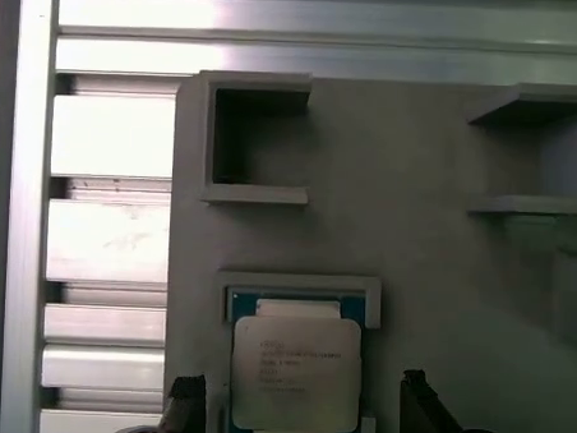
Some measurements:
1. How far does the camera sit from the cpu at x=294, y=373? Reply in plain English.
The cpu at x=294, y=373 sits about 172 mm away.
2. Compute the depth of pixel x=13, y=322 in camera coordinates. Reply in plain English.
Depth: 190 mm.
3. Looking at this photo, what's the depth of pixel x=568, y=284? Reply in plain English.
It's roughly 184 mm from the lens.
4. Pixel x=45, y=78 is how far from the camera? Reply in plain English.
I'd say 189 mm.
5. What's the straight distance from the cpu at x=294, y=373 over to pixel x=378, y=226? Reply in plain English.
Somewhere around 60 mm.
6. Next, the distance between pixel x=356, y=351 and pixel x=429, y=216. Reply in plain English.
Roughly 56 mm.
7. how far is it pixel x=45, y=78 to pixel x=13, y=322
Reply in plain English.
About 94 mm.
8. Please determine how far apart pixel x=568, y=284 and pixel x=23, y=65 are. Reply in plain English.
Somewhere around 218 mm.
